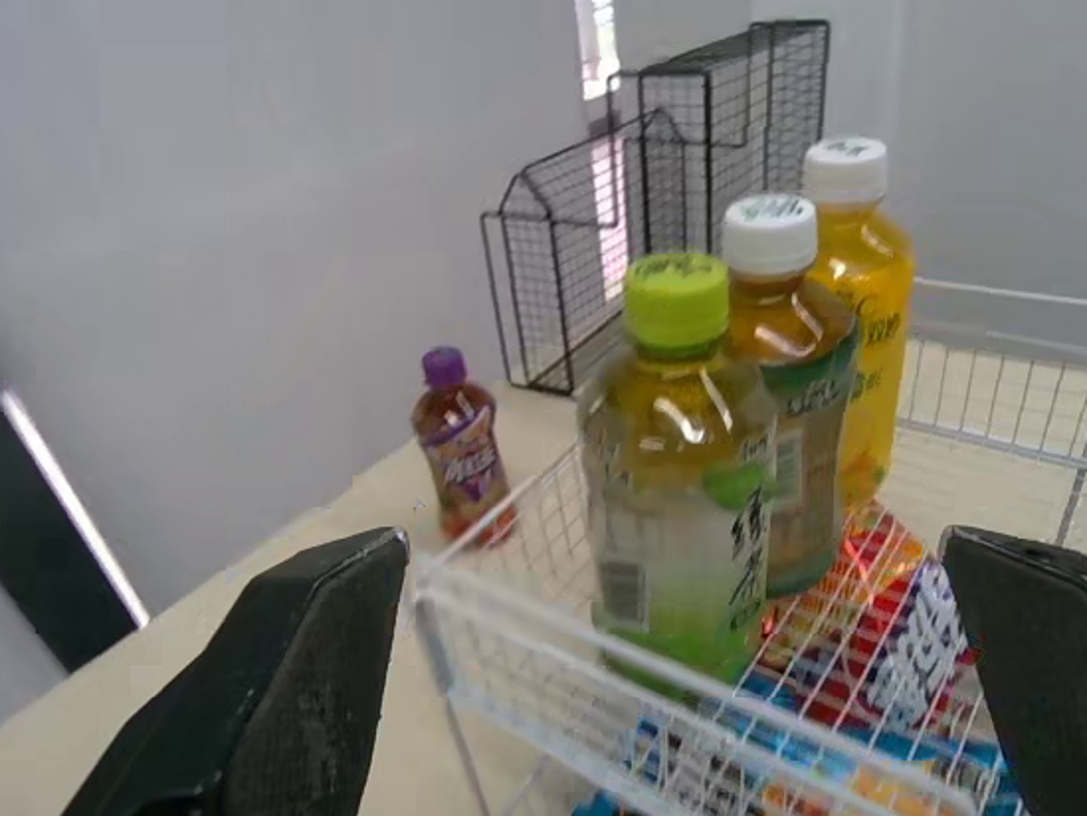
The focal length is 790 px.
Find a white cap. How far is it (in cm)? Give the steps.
Position in the image: (771, 228)
Endpoints: (723, 234), (816, 234)
Apparent size = 816 - 723 = 93 px
True size ≈ 3.0 cm
Depth = focal length * true size / apparent size = 790 * 3.0 / 93 = 25.5 cm
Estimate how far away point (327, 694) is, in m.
0.073
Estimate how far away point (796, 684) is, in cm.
33.6
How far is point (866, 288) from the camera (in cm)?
30.0
